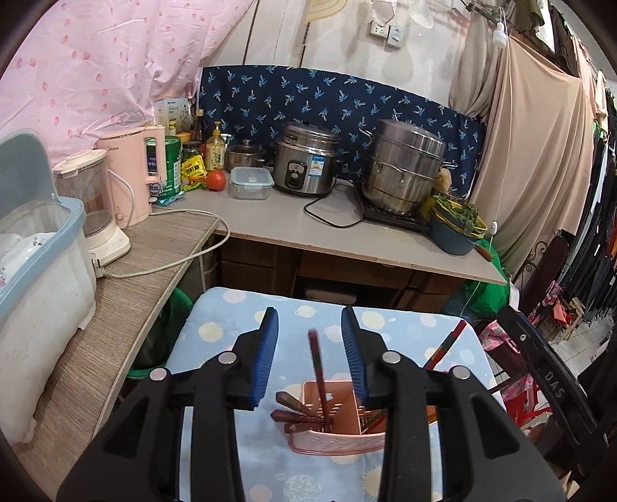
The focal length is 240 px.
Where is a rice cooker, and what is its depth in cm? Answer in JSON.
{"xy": [307, 155], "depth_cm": 79.3}
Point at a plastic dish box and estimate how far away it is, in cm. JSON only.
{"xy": [253, 184], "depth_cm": 75.5}
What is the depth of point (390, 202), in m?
0.806
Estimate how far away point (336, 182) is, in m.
1.159
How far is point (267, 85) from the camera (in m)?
0.879
